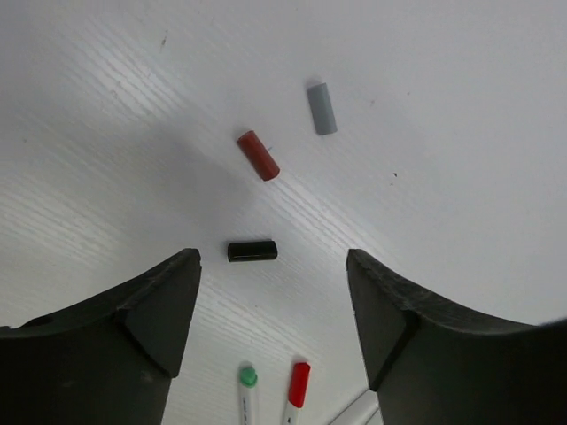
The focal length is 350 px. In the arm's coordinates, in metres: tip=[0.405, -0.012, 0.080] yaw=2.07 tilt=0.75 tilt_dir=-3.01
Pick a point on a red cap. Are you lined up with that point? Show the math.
Red cap: at (299, 375)
Going straight down, the gripper lands at: (240, 221)
Gap right in the picture ≈ 0.039 m
Gap up in the picture ≈ -0.117 m
Picture right, in the arm's axes = (cos(yaw), sin(yaw)) = (cos(2.07), sin(2.07)) = (-0.479, 0.878)
Picture up, in the arm's axes = (-sin(yaw), cos(yaw)) = (-0.878, -0.479)
Move = gap right × picture right + gap up × picture up = 0.039 × (-0.479, 0.878) + (-0.117) × (-0.878, -0.479) = (0.084, 0.090) m
Goal = tip + move = (0.405, -0.012) + (0.084, 0.090) = (0.489, 0.078) m
Distance to move = √(0.084² + 0.090²) = 0.123 m
Lined up (within 0.02 m)? 0.123 ≥ 0.02, so no
